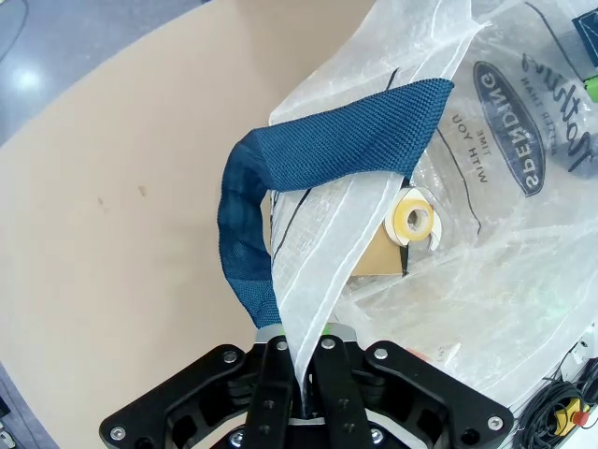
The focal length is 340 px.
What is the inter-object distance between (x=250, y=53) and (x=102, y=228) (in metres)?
0.29

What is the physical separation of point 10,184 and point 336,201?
0.49m

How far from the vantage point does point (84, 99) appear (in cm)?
36.8

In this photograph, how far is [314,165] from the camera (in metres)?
0.12

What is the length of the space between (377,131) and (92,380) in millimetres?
465

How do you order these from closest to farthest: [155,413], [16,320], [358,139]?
[155,413], [358,139], [16,320]

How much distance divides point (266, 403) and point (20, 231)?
1.542ft

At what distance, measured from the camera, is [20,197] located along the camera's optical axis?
35.9cm

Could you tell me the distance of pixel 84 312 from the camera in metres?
0.37

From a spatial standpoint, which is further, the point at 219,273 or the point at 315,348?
the point at 219,273

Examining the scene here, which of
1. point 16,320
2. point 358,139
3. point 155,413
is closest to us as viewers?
point 155,413

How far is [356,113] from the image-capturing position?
104mm

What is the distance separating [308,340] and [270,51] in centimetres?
38.6

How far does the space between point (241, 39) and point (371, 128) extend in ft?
1.21

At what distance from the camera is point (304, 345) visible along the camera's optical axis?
108 millimetres

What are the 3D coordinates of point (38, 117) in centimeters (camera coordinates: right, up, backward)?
(-36.6, 15.8, -36.0)

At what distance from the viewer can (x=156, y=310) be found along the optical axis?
376mm

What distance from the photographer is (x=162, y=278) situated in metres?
0.38

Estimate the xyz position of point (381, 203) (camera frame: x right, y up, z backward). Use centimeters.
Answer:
(2.7, 0.8, -10.6)

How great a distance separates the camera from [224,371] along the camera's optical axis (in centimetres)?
9.7

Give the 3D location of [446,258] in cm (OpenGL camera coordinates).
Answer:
(17.3, -3.4, -37.3)

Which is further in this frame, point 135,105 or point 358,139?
point 135,105

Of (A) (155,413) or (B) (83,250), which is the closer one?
(A) (155,413)
